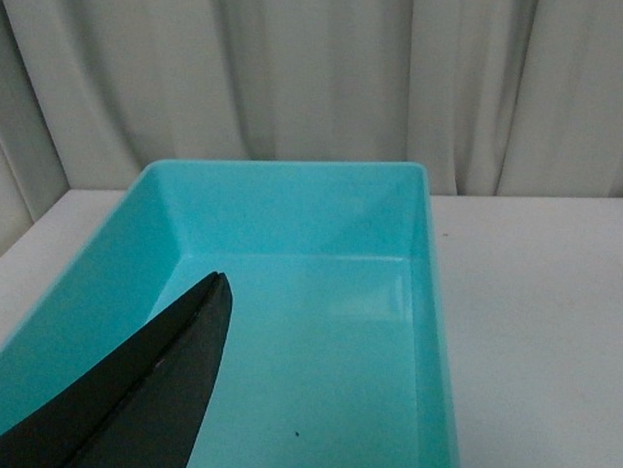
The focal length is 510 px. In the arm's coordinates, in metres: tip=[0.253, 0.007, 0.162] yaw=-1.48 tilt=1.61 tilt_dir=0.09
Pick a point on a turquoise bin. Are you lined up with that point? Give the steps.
Turquoise bin: at (427, 253)
Spot straight below the gripper: below the picture
Error right in the picture ≈ 0.025 m
Error up in the picture ≈ 0.201 m
Picture right, in the arm's axes = (cos(yaw), sin(yaw)) = (cos(-1.48), sin(-1.48)) = (0.091, -0.996)
Picture up, in the arm's axes = (-sin(yaw), cos(yaw)) = (0.996, 0.091)
Move = error right × picture right + error up × picture up = 0.025 × (0.091, -0.996) + 0.201 × (0.996, 0.091) = (0.202, -0.007) m
Target = tip + move = (0.253, 0.007) + (0.202, -0.007) = (0.455, 0.000) m
Distance to move = √(0.202² + (-0.007)²) = 0.202 m
Lined up (within 0.02 m)? 0.202 ≥ 0.02, so no
